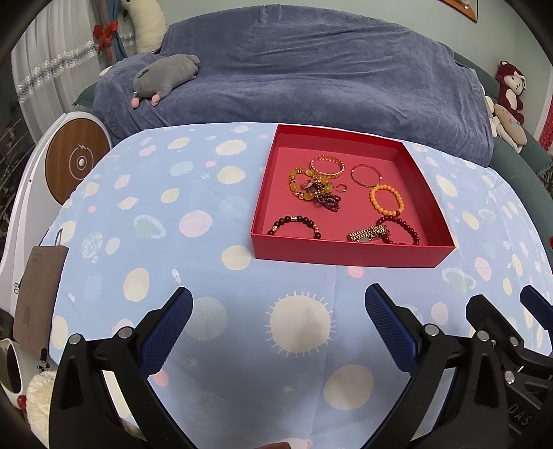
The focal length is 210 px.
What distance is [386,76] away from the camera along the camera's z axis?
0.850 m

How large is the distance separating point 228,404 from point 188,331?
85mm

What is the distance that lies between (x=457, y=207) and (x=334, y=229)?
275 millimetres

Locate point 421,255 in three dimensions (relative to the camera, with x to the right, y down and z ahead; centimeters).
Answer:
(16.5, 3.5, 20.2)

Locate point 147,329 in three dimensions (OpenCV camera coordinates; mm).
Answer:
(-48, 39, 61)

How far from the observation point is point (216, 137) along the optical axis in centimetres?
42.0

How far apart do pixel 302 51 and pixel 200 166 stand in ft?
3.433

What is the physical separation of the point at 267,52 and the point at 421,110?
2.875 feet

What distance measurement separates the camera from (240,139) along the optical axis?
0.413 m

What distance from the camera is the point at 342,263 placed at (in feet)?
0.748

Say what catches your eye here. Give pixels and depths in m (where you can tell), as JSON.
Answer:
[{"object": "gold chain bracelet", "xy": [327, 165]}, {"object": "brown paper bag", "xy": [38, 297]}, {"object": "orange bead bracelet", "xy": [387, 203]}, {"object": "gold watch band", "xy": [368, 234]}, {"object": "thin bangle", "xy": [365, 174]}, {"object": "grey plush toy", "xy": [166, 74], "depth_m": 0.770}]

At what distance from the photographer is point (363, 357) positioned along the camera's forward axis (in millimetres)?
167

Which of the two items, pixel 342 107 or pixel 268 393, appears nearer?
pixel 268 393

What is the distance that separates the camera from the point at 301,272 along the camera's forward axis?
8.99 inches

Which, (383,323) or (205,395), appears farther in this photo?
(205,395)

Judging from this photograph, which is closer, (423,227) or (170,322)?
(170,322)

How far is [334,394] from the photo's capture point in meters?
0.145

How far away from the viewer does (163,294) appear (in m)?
0.207
